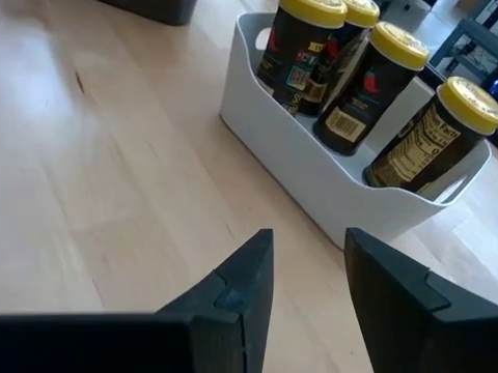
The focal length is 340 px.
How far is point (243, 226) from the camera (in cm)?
23.3
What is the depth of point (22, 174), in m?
0.198
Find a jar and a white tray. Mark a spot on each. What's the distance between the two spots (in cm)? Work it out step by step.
Jar: at (462, 115), depth ≈ 22.5 cm
White tray: at (319, 175), depth ≈ 23.3 cm
Gap in the image plane ≈ 10.4 cm
Depth gap = 23.3 - 22.5 = 0.8 cm
Distance = √(gap in the image plane² + depth gap²) = √(10.4² + 0.8²) = 10.4 cm
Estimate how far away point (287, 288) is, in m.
0.216
